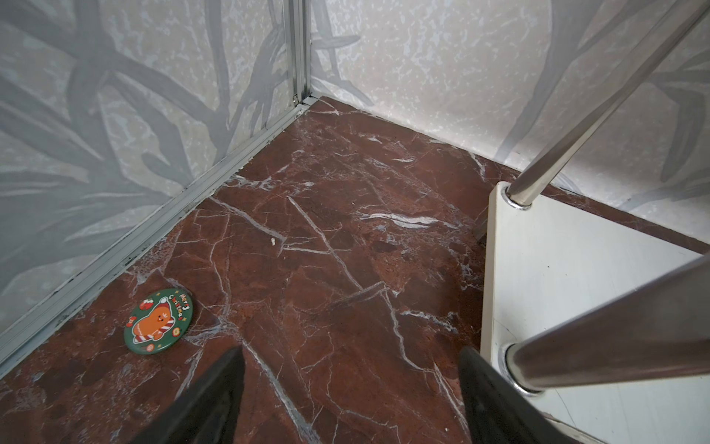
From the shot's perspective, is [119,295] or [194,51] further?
[194,51]

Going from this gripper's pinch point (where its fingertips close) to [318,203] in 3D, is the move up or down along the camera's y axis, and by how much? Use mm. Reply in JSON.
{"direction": "up", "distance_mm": 71}

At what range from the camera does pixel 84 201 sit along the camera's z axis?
0.254 meters

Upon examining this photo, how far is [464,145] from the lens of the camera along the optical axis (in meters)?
0.443

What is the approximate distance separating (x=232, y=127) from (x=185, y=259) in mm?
232

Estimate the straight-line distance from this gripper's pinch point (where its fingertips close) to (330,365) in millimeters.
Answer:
130

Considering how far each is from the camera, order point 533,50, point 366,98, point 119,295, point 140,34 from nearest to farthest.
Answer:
point 119,295
point 140,34
point 533,50
point 366,98

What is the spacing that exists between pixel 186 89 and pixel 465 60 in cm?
38.4

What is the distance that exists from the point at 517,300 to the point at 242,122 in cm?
43.4

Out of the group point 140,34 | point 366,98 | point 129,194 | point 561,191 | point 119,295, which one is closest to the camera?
point 119,295

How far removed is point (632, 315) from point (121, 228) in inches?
17.17

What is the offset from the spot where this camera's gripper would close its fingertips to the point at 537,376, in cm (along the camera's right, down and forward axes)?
(10.6, 3.2, 4.8)

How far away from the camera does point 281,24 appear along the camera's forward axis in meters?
0.404

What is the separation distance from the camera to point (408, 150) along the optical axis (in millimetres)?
394

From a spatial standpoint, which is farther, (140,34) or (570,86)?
(570,86)

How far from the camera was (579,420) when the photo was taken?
14.9 cm

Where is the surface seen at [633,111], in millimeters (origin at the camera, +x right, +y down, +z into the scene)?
(372, -136, 331)

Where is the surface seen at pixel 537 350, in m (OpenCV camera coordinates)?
(0.103, 0.068, 0.140)

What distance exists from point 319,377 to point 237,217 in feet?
0.586

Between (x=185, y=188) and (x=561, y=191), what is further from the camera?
(x=561, y=191)

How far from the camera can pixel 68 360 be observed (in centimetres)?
18.7

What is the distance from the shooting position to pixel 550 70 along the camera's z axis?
339mm

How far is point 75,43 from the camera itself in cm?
20.8

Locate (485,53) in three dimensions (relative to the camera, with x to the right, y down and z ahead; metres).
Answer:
(0.188, -0.224, 0.355)

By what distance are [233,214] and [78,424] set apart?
18.5cm

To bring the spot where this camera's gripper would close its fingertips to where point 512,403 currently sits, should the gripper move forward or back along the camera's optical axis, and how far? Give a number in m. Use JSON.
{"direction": "back", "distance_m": 0.028}

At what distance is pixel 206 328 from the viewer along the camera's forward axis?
0.694ft
